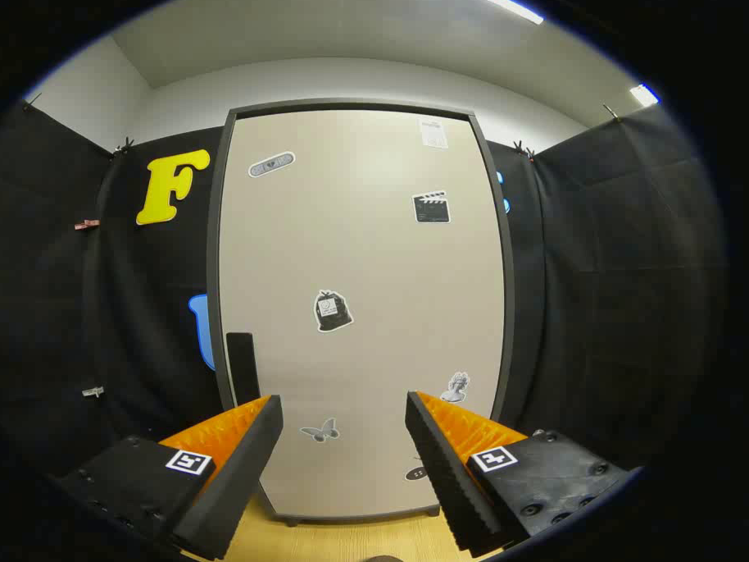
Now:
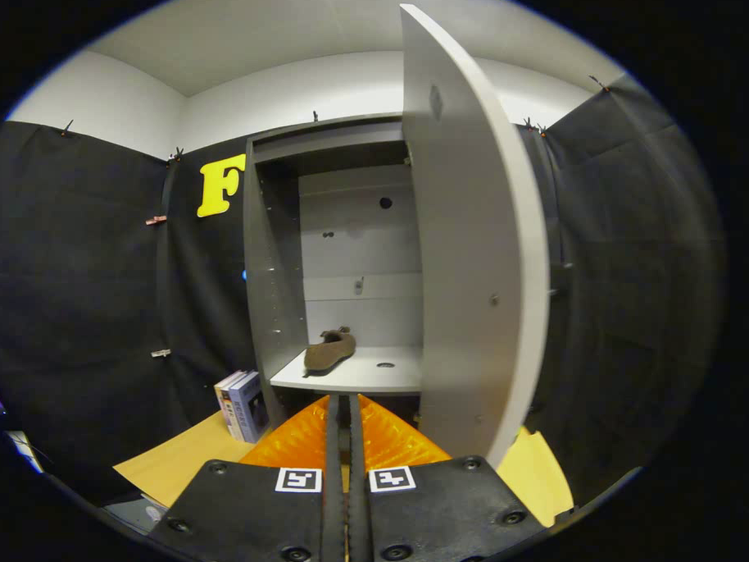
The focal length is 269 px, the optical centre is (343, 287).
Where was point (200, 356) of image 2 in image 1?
[139, 398]
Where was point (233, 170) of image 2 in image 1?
[188, 168]
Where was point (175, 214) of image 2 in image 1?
[110, 219]
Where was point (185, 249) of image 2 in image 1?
[119, 263]
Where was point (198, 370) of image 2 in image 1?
[138, 415]
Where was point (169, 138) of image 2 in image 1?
[121, 128]
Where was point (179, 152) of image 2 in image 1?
[129, 143]
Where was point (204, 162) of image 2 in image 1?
[154, 156]
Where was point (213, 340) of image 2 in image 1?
[151, 380]
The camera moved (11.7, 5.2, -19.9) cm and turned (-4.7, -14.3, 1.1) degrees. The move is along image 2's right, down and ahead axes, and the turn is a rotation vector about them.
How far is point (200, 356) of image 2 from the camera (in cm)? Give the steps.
Same point in image 1: (139, 398)
Lens distortion: too large to triangulate
Estimated depth ≈ 108.9 cm
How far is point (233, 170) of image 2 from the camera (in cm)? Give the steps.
Same point in image 1: (188, 168)
Lens distortion: too large to triangulate
Estimated depth ≈ 103.8 cm
